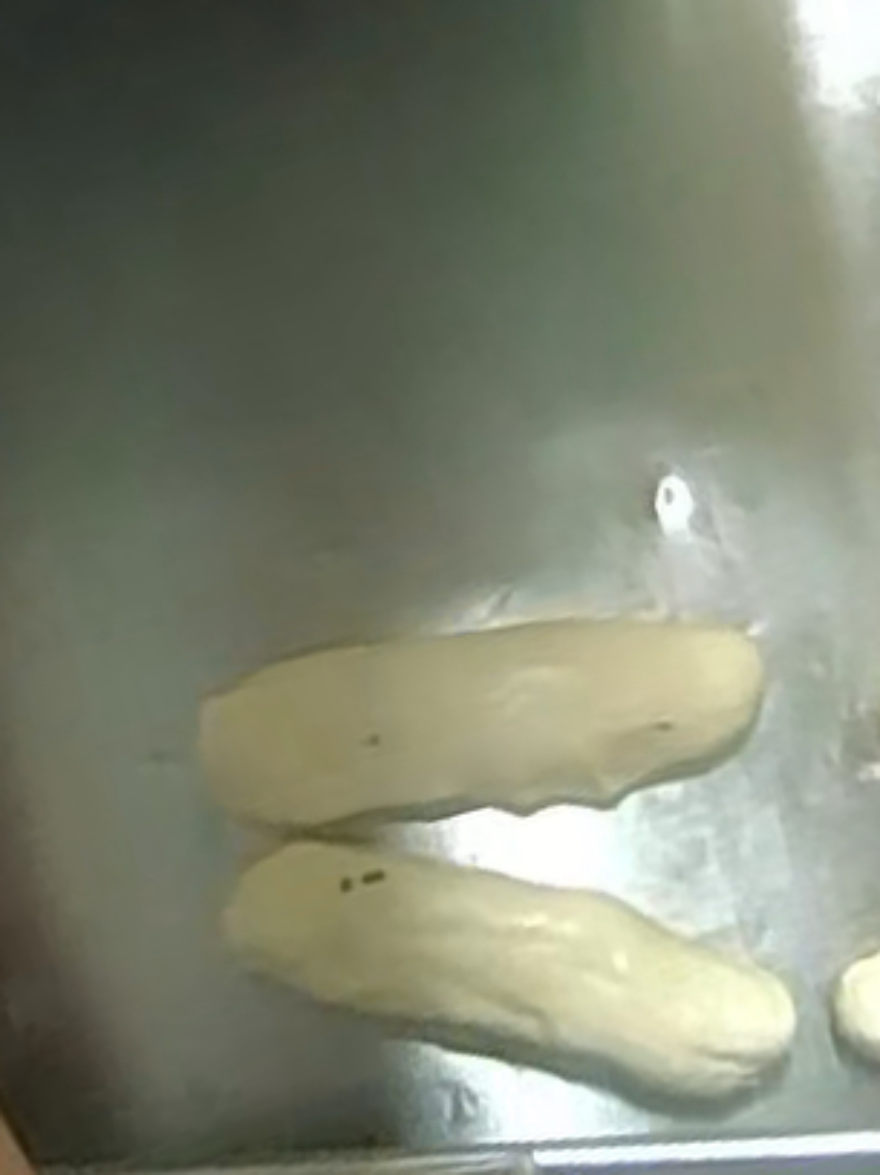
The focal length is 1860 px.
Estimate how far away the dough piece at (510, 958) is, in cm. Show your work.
Edges: (232, 892), (795, 1044)
Actual span: about 13.1 cm
Span in pixels = sqrt((795 - 232)^2 + (1044 - 892)^2) = 583 px
Depth = focal length * actual span / span in pixels = 1860 * 13.1 / 583 = 41.8 cm
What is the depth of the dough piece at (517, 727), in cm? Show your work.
Edges: (197, 751), (763, 695)
Actual span: about 13.0 cm
Span in pixels = sqrt((763 - 197)^2 + (751 - 695)^2) = 569 px
Depth = focal length * actual span / span in pixels = 1860 * 13.0 / 569 = 42.5 cm
